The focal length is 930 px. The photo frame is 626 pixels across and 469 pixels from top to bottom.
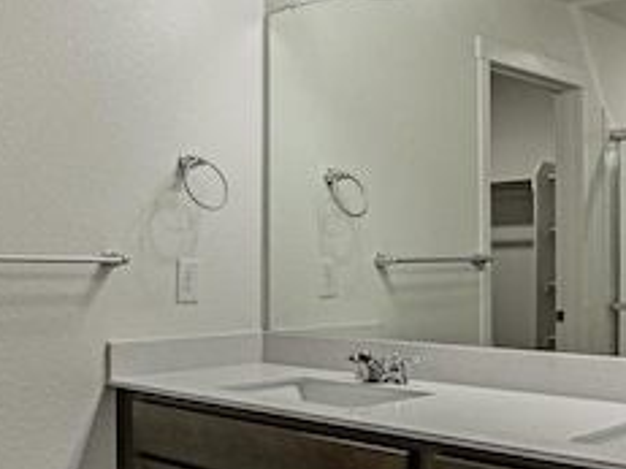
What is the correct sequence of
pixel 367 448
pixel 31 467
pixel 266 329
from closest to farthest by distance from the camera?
pixel 367 448, pixel 31 467, pixel 266 329

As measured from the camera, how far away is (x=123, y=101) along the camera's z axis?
2530mm

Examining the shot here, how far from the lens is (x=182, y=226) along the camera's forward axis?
267cm

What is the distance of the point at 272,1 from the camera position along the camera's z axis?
2918mm

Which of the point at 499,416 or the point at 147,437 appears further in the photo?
the point at 147,437

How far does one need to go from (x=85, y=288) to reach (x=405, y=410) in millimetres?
925

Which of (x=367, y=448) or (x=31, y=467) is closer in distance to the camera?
(x=367, y=448)

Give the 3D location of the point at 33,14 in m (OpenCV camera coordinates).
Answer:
(-0.71, -0.56, 2.34)

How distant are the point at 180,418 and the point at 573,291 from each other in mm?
1008

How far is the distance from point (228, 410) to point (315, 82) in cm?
112

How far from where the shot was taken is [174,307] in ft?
8.68

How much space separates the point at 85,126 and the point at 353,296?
91 cm

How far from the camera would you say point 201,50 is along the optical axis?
274cm

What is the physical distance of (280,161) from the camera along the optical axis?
2.89 m

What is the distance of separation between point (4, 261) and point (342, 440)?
3.09 ft

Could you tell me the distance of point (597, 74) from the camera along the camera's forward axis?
2274mm

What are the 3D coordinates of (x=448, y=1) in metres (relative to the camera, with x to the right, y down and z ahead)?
(0.35, -0.61, 2.53)

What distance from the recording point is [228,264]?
280 cm

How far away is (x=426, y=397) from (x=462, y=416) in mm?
334

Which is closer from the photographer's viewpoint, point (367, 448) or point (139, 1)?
point (367, 448)

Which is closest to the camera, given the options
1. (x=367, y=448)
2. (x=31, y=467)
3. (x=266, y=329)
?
(x=367, y=448)

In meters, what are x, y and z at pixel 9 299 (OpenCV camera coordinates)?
(-0.76, 0.16, 2.26)

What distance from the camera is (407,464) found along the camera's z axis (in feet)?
5.95
